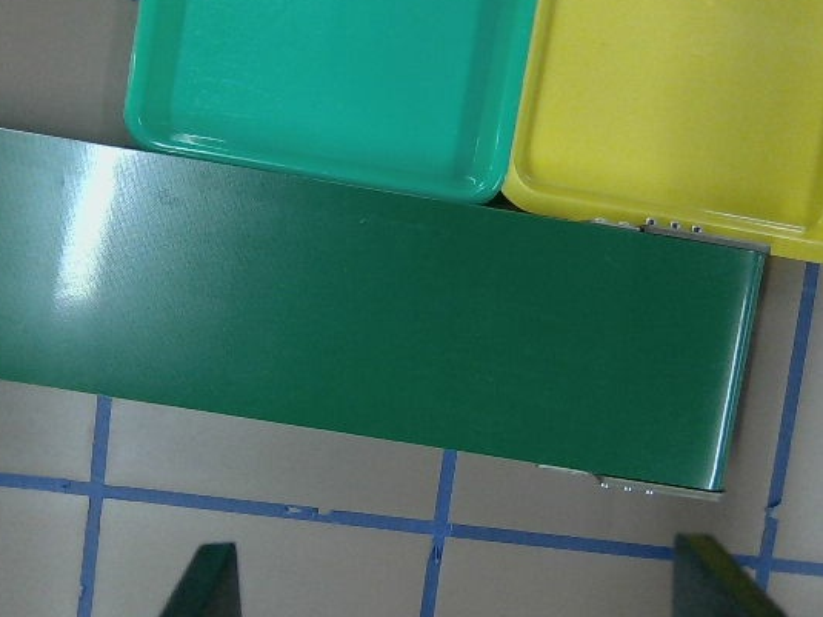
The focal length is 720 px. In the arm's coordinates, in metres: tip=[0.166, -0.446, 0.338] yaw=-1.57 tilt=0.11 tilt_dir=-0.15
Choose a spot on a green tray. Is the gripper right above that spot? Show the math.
Green tray: at (345, 54)
Spot straight below the gripper: (413, 392)
Error right in the picture ~ -0.040 m
Error up in the picture ~ 0.222 m
Picture right, in the arm's axes = (cos(yaw), sin(yaw)) = (cos(-1.57), sin(-1.57)) = (0.001, -1.000)
Picture up, in the arm's axes = (-sin(yaw), cos(yaw)) = (1.000, 0.001)
Move = error right * picture right + error up * picture up = -0.040 * (0.001, -1.000) + 0.222 * (1.000, 0.001) = (0.222, 0.040) m
Target = tip + move = (0.166, -0.446) + (0.222, 0.040) = (0.388, -0.406) m
Distance to move = sqrt(0.222**2 + 0.040**2) = 0.226 m
Lined up (within 0.02 m)? 0.226 >= 0.02, so no
